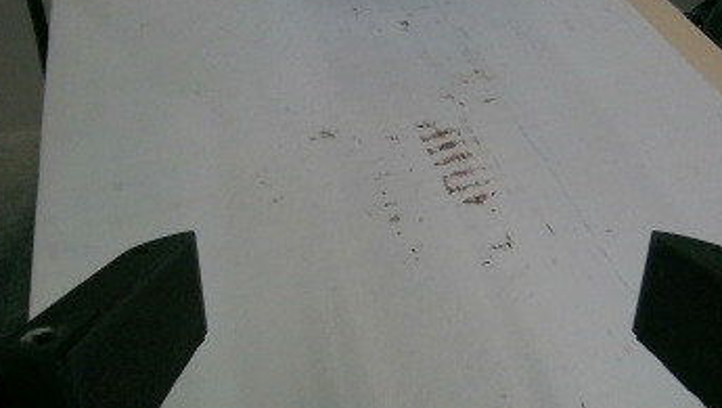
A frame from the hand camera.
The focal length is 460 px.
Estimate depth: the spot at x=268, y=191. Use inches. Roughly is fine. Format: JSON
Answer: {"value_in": 10}
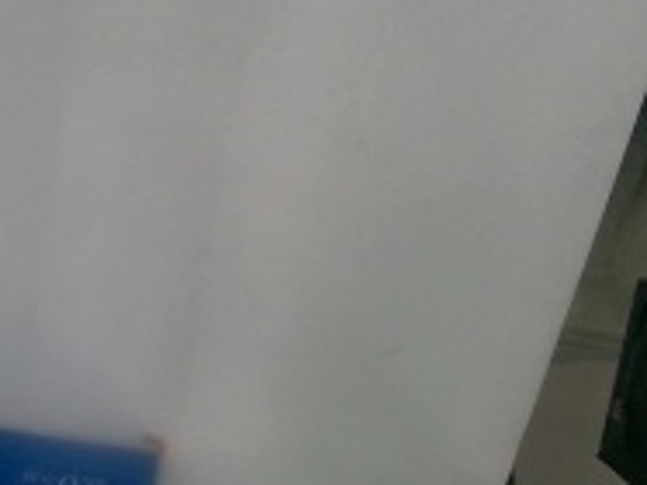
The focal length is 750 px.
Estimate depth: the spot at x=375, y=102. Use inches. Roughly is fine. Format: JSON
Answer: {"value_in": 10}
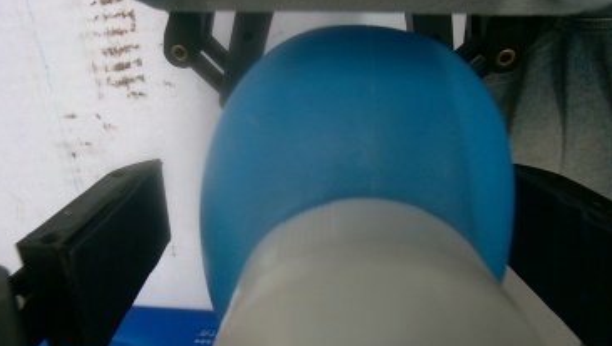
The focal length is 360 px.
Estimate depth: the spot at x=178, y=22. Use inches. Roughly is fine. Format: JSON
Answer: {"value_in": 4}
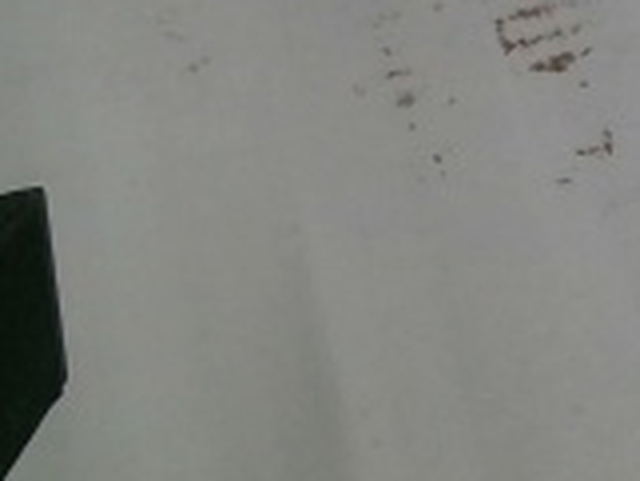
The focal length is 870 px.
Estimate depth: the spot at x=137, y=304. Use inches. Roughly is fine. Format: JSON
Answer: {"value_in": 10}
